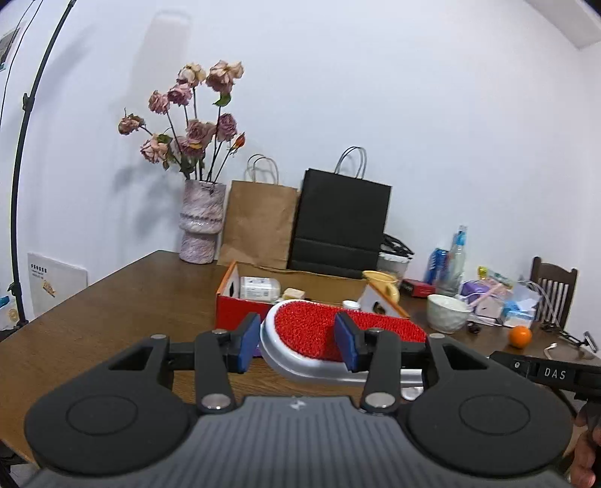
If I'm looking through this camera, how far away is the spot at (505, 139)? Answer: Approximately 863mm.
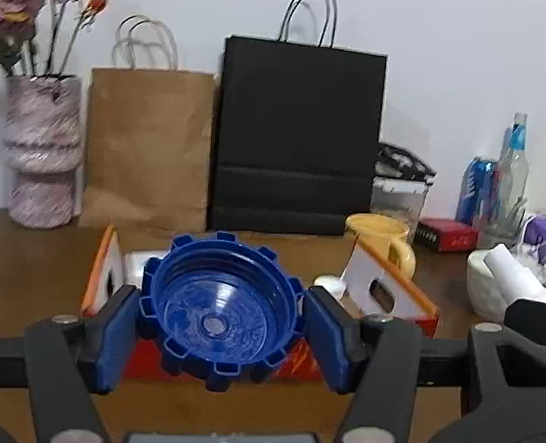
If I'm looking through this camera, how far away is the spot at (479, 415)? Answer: Approximately 67mm.
